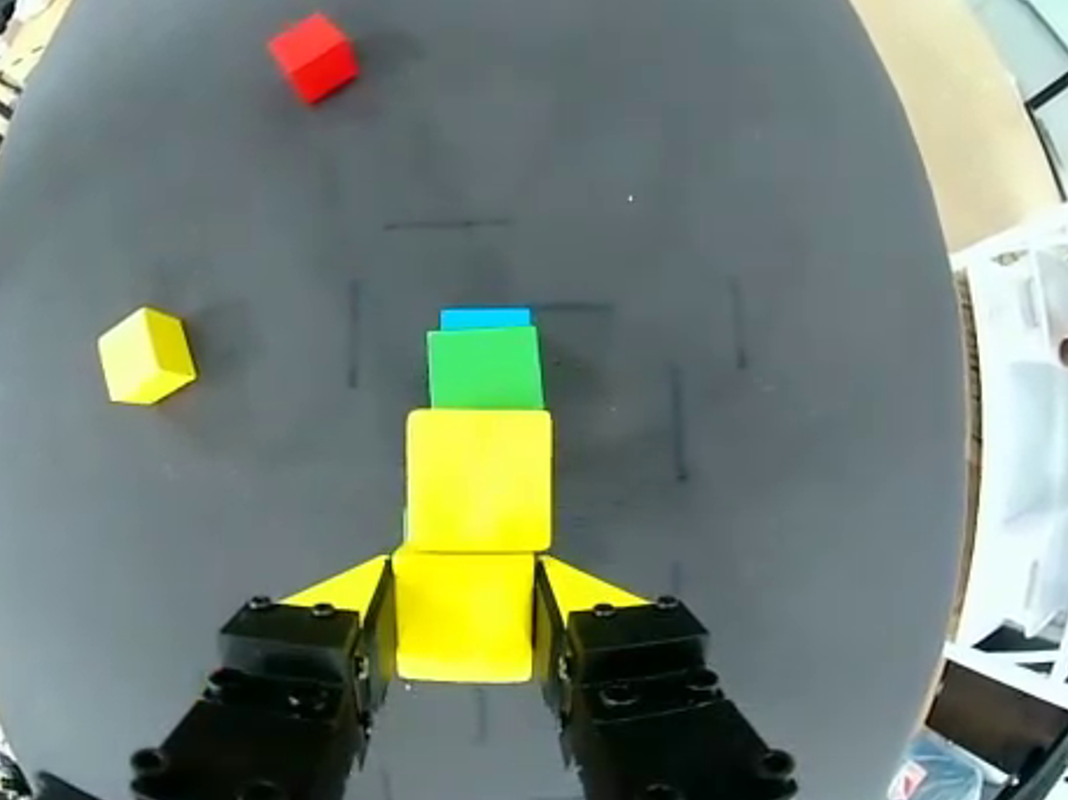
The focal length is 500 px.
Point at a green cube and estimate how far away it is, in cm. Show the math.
Location: (483, 367)
Opposite edges: (430, 368), (539, 368)
Size in pixels = 539 − 430 = 109 px
Physical size ≈ 3.0 cm
Depth = focal length × physical size ÷ size in pixels = 500 × 3.0 ÷ 109 = 13.8 cm
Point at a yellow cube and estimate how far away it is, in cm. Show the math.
Location: (479, 465)
Opposite edges: (409, 480), (551, 480)
Size in pixels = 551 − 409 = 142 px
Physical size ≈ 3.0 cm
Depth = focal length × physical size ÷ size in pixels = 500 × 3.0 ÷ 142 = 10.6 cm
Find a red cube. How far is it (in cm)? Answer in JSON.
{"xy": [313, 52], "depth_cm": 17.7}
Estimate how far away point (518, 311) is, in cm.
16.3
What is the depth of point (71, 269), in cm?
19.9
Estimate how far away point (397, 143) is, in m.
0.200
